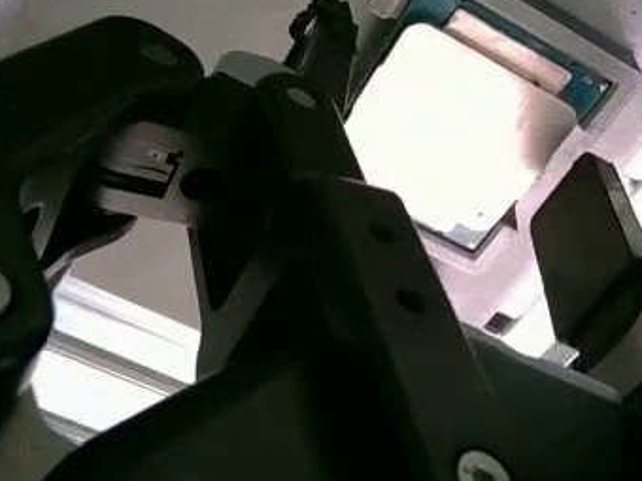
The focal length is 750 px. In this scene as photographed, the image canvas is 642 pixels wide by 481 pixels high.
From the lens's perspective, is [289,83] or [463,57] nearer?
[289,83]

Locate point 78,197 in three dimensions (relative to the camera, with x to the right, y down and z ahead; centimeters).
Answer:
(-3.1, -0.6, 10.2)

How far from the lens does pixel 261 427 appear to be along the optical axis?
0.236 ft

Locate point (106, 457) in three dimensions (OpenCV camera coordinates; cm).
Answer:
(-1.7, 1.7, 6.5)

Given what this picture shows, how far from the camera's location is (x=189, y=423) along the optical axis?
0.070m

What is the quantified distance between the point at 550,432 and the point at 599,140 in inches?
4.18

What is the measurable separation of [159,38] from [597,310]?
8.4 centimetres

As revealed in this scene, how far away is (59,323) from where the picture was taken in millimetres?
246

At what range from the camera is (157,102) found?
10.3 cm

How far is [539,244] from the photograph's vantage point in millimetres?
150

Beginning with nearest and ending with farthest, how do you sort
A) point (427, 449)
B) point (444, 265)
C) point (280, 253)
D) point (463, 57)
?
1. point (427, 449)
2. point (280, 253)
3. point (463, 57)
4. point (444, 265)

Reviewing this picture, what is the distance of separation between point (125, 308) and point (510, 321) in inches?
4.58

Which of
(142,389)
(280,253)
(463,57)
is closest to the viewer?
(280,253)

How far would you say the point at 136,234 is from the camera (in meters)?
0.209

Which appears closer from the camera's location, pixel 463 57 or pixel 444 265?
pixel 463 57

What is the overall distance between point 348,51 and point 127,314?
13.6 cm

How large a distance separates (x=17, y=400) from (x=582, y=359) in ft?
0.287

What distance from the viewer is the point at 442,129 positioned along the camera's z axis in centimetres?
15.8

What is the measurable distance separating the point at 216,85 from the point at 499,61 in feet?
0.212

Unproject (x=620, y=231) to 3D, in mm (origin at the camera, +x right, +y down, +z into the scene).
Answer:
(53, -1, 127)

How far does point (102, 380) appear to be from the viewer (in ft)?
0.848

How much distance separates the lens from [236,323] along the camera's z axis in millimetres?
105

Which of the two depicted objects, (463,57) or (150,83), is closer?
(150,83)
